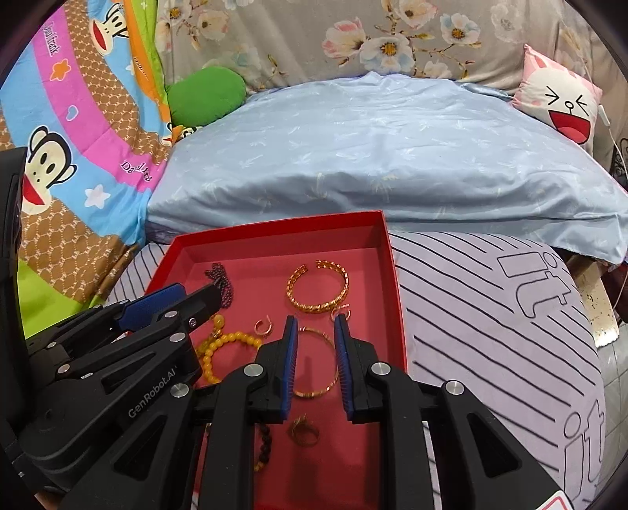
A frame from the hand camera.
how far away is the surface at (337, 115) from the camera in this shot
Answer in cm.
48.4 centimetres
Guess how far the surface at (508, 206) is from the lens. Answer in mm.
274 millimetres
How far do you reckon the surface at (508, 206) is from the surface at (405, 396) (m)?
0.361 metres
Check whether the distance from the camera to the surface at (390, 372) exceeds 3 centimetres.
yep
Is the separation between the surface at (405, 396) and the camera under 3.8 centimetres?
nope
